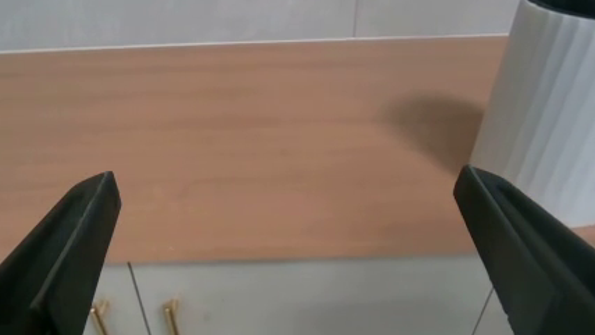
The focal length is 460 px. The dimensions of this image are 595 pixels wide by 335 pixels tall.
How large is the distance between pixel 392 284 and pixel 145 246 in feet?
0.868

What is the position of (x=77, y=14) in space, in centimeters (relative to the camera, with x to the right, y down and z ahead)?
(-43.1, -29.8, 86.7)

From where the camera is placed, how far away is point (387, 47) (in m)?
0.937

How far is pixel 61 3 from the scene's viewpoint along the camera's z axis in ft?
2.797

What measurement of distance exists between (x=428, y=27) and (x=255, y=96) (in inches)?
17.71

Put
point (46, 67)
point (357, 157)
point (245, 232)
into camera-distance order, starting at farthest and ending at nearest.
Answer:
point (46, 67)
point (357, 157)
point (245, 232)

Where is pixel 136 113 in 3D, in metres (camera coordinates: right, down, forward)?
(-0.243, -0.081, 0.670)

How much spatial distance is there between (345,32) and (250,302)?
65.4 centimetres

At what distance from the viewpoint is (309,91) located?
0.754 m

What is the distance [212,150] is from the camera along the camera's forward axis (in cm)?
58.8

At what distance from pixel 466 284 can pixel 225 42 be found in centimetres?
66.9

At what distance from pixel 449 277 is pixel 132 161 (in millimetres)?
398

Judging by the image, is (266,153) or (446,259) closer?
(446,259)

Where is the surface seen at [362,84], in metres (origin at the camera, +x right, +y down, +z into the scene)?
(0.106, -0.138, 0.786)

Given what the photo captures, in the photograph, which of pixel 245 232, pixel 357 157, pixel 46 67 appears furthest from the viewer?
pixel 46 67

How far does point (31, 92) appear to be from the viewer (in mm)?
727

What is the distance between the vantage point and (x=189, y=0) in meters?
0.884

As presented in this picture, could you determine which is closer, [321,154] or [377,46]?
[321,154]

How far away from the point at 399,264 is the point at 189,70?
1.758 ft

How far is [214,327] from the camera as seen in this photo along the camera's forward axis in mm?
512

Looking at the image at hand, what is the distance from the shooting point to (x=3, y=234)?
1.426 ft

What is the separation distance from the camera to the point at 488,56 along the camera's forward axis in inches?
35.68

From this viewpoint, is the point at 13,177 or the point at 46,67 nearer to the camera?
the point at 13,177
